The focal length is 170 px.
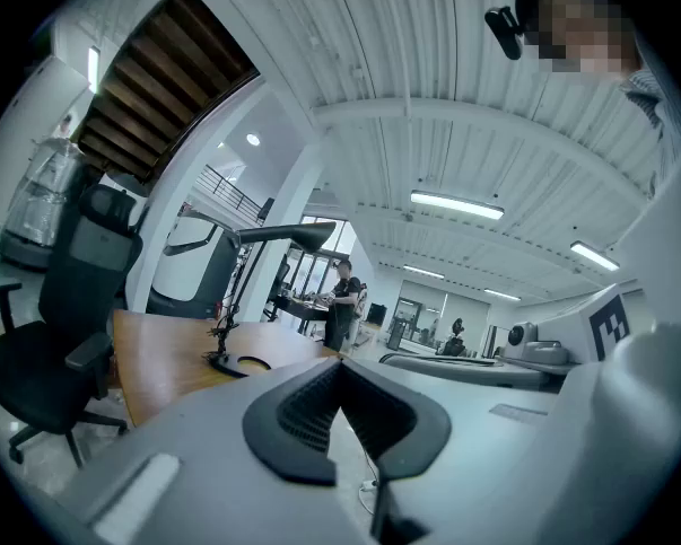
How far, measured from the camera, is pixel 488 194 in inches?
69.06

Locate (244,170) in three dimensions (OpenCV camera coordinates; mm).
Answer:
(-3989, -4266, 5983)

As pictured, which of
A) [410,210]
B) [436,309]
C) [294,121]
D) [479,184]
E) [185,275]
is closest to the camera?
[185,275]

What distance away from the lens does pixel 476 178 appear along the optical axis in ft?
5.405

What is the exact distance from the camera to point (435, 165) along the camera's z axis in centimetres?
176.0

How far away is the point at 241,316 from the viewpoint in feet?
4.604

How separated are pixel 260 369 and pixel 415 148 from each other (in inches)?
95.59

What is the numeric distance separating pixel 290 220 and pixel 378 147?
142.8 cm

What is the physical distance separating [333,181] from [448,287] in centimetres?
487.4

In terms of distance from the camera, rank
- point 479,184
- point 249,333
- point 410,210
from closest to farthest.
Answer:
point 249,333 → point 479,184 → point 410,210

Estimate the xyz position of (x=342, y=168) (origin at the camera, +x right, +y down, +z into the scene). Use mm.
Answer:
(33, -1511, 2262)

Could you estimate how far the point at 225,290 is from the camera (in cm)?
159.2

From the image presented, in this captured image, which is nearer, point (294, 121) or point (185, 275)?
point (185, 275)

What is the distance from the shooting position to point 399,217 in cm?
293.0

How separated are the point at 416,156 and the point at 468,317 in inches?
214.97

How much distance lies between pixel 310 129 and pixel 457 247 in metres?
3.628

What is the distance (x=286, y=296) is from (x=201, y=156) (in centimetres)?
167.3

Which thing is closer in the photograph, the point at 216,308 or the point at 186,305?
the point at 186,305

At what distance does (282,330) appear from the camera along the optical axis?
46.62 inches

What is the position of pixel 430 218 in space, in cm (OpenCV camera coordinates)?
(161.1, -97.7, 277.5)

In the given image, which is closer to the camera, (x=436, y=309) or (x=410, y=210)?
(x=410, y=210)

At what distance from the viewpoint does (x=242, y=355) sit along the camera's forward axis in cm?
57.1

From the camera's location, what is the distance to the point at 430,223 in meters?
2.770
